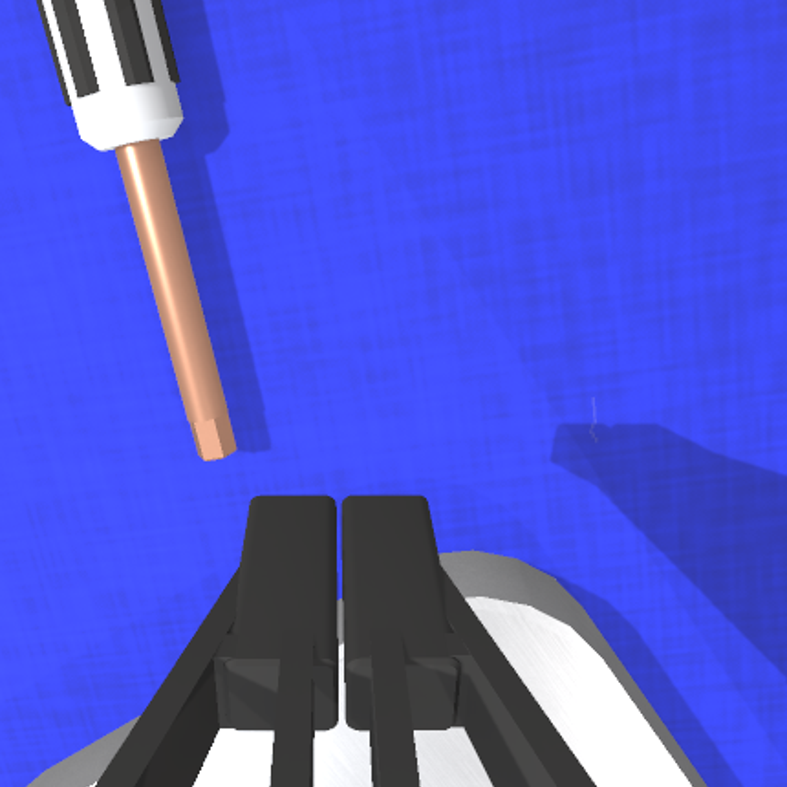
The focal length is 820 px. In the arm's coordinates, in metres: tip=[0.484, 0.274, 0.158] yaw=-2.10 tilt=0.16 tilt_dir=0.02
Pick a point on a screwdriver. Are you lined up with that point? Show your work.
Screwdriver: at (130, 116)
Where the gripper would land: (366, 354)
Offset right in the picture ≈ -0.047 m
Offset up in the picture ≈ 0.052 m
Picture right, in the arm's axes = (cos(yaw), sin(yaw)) = (cos(-2.10), sin(-2.10)) = (-0.505, -0.863)
Picture up, in the arm's axes = (-sin(yaw), cos(yaw)) = (0.863, -0.505)
Move = offset right × picture right + offset up × picture up = -0.047 × (-0.505, -0.863) + 0.052 × (0.863, -0.505) = (0.069, 0.014) m
New position = tip + move = (0.484, 0.274) + (0.069, 0.014) = (0.553, 0.288) m
Length of the move = √(0.069² + 0.014²) = 0.070 m
Lined up (within 0.02 m)? 0.070 ≥ 0.02, so no
